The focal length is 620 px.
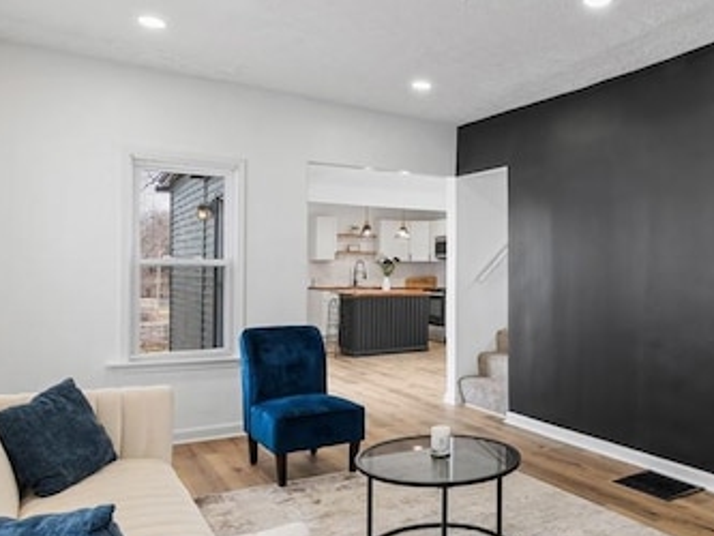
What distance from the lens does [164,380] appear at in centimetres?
494

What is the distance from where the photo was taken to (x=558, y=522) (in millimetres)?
3128

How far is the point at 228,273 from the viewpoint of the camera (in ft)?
16.9

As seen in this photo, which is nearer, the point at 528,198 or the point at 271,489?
the point at 271,489

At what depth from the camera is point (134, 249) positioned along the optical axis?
4857 millimetres

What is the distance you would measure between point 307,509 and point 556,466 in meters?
1.71

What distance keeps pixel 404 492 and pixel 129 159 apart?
118 inches

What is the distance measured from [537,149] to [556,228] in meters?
0.72

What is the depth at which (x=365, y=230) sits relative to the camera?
1173cm

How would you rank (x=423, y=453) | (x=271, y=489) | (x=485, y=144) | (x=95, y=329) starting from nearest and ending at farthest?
(x=423, y=453)
(x=271, y=489)
(x=95, y=329)
(x=485, y=144)

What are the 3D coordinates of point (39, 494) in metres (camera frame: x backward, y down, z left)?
(-2.67, 0.87, 1.18)

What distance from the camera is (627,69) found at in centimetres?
411

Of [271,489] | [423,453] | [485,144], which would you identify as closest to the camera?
[423,453]

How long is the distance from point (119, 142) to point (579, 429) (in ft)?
13.0

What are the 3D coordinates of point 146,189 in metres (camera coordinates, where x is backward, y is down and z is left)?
(-4.96, -0.58, 1.49)

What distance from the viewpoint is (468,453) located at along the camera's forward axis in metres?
2.89

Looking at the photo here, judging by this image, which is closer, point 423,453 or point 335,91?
point 423,453

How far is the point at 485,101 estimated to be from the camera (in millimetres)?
5159

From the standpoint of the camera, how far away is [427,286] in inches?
472

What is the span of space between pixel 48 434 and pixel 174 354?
220 centimetres

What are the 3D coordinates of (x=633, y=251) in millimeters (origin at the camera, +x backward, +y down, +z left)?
(-4091, -113, -1942)

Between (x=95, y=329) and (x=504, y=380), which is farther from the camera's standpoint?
(x=504, y=380)

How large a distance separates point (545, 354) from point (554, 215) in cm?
115
